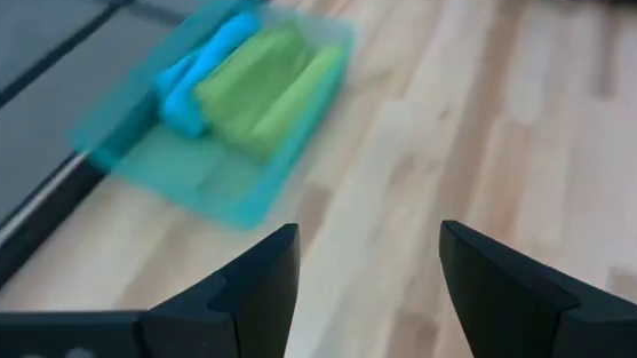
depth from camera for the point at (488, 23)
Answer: 52.1 centimetres
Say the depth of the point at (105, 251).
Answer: 34.9 centimetres
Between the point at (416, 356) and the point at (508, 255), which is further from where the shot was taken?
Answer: the point at (416, 356)
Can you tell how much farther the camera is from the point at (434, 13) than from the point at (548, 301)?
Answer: 47.4 centimetres
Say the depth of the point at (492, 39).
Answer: 50.3 centimetres
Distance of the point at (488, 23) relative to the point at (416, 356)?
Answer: 46.3 centimetres
